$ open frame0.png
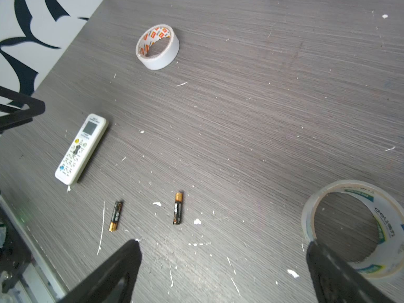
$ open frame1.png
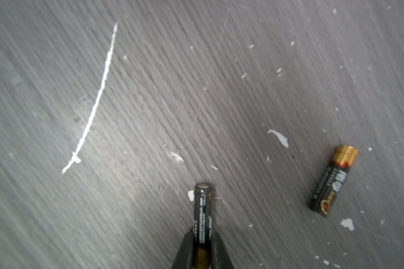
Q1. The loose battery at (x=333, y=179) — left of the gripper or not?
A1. No

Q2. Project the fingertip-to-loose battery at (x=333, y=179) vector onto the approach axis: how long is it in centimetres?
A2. 1.8 centimeters

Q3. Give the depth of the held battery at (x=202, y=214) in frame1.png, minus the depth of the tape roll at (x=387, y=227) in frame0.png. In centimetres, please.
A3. -9.2 centimeters

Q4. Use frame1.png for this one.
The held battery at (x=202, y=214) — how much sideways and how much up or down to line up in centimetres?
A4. Right 0.1 centimeters, up 1.5 centimeters

